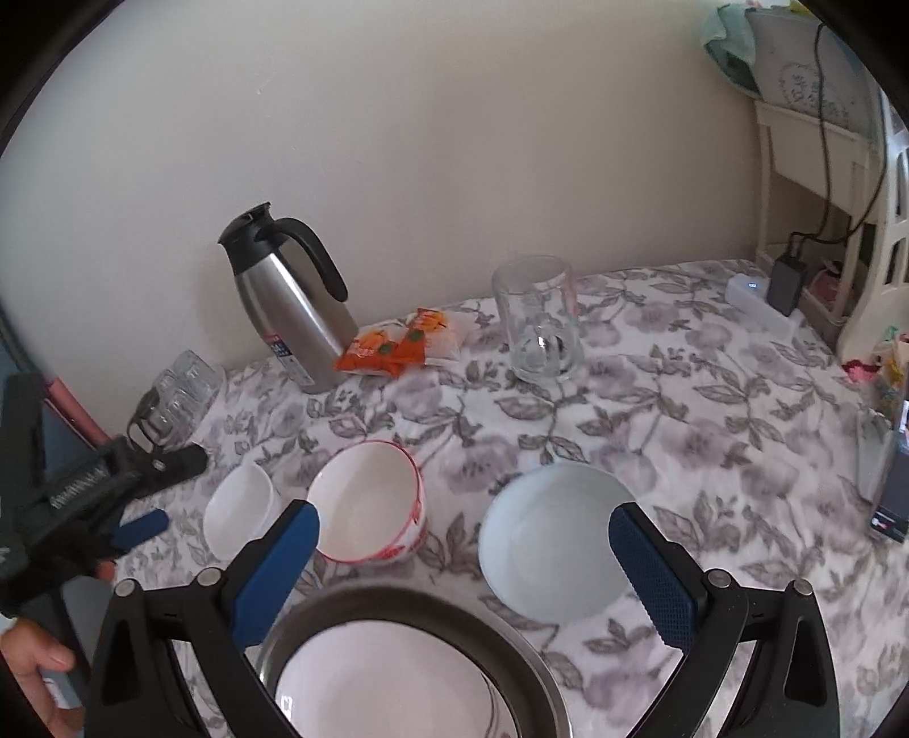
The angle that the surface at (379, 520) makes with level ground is 0°.
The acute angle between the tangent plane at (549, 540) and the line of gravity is 78°.
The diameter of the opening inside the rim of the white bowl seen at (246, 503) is 103 mm.
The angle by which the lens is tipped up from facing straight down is 49°.
